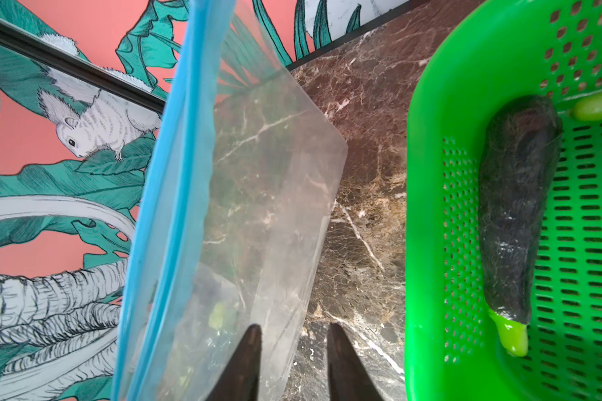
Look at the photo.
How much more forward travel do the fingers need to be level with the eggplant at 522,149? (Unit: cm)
~8.8 centimetres

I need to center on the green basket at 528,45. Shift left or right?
right

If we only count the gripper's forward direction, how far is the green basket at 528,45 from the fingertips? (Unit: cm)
~10.0 centimetres

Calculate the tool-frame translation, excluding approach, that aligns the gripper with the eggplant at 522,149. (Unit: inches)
6.0 inches to the right, then 2.0 inches up

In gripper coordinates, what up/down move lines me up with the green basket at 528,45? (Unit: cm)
10.7 centimetres up

